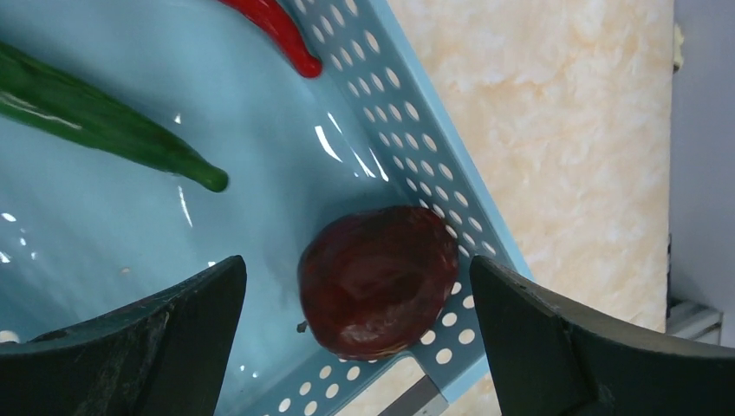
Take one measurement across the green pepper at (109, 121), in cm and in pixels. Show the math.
Physical size ≈ 2.3 cm
Opposite edges: (97, 148), (119, 101)
Apparent size = √((119 - 97)² + (148 - 101)²) = 52 px
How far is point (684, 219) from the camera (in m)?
0.346
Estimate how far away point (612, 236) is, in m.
0.297
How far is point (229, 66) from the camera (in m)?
0.184
